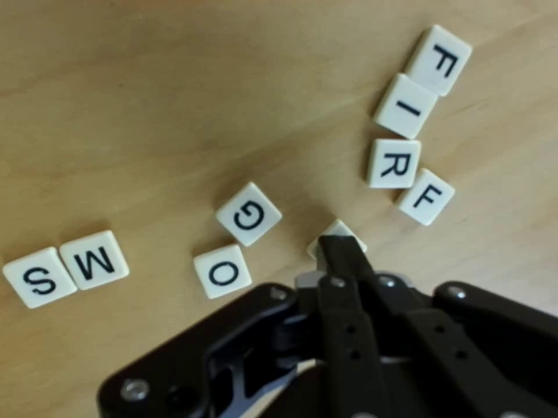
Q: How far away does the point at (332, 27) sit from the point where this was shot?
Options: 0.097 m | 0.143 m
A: 0.143 m
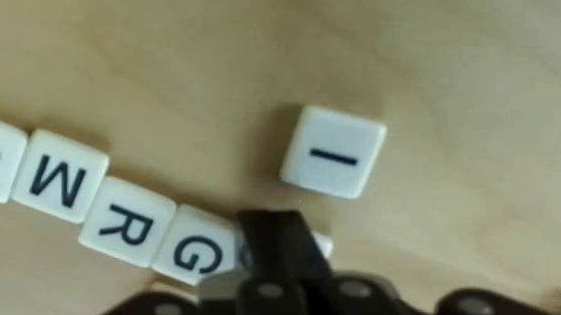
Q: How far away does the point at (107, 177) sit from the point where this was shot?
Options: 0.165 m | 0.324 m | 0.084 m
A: 0.165 m
